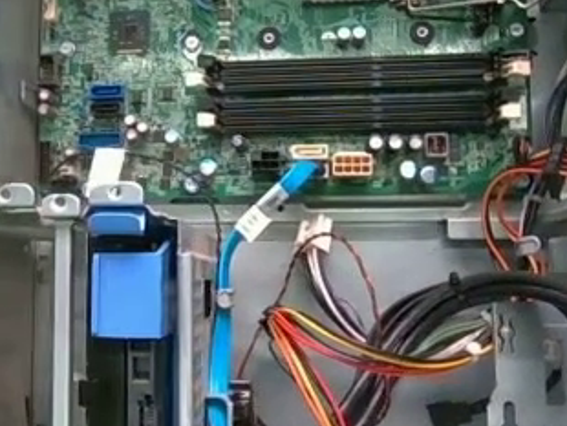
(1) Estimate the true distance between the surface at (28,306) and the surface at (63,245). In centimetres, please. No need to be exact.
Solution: 16 cm
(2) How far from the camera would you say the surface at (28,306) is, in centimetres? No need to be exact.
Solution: 36 cm
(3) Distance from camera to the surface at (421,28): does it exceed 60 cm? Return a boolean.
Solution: false
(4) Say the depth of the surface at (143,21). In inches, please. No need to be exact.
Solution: 15 in
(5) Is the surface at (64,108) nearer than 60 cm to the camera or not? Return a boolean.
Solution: true
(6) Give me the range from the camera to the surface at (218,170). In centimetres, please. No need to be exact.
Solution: 36 cm
